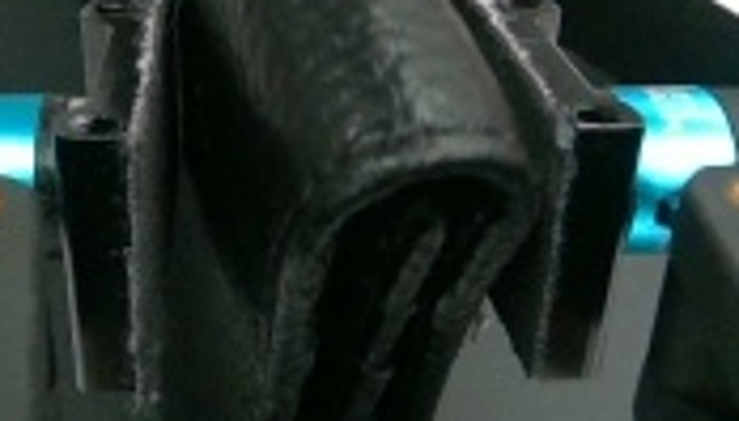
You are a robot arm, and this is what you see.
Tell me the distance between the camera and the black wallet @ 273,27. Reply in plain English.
0.069 meters from the camera.
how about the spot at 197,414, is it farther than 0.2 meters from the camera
No.
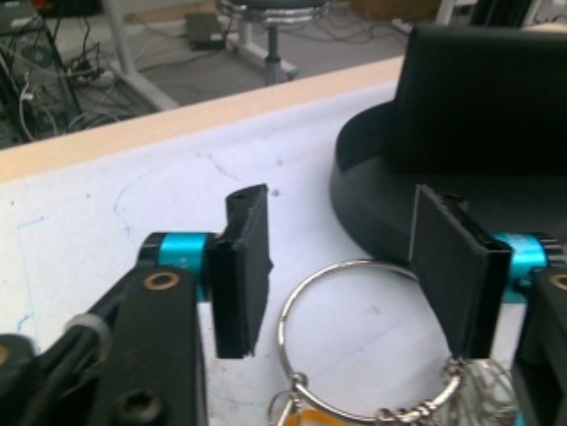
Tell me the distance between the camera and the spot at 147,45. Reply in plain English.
1.977 meters from the camera.
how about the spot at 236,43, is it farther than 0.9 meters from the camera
Yes.
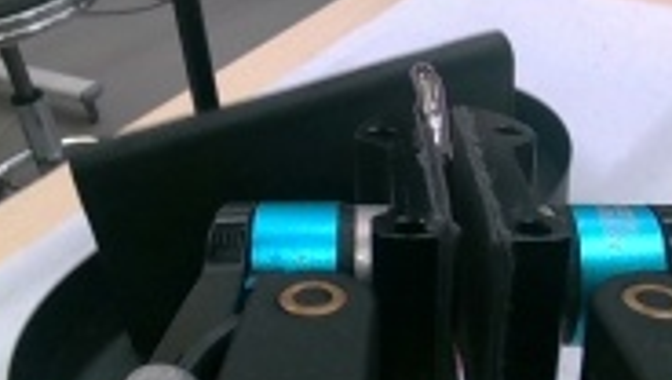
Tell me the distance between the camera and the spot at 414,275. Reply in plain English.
0.081 meters from the camera.
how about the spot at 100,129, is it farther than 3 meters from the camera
No.
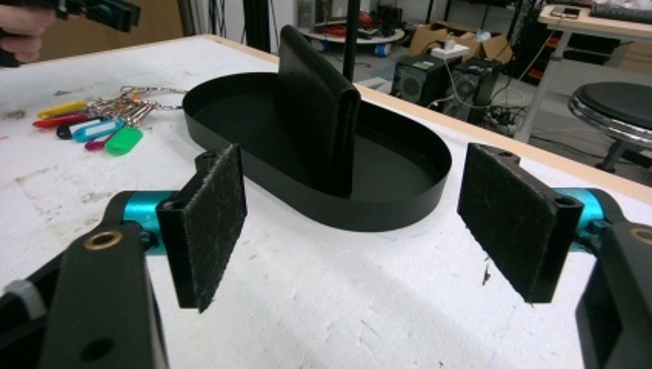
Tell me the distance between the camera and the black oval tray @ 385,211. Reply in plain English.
0.236 meters from the camera.
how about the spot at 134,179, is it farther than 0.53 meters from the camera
No.
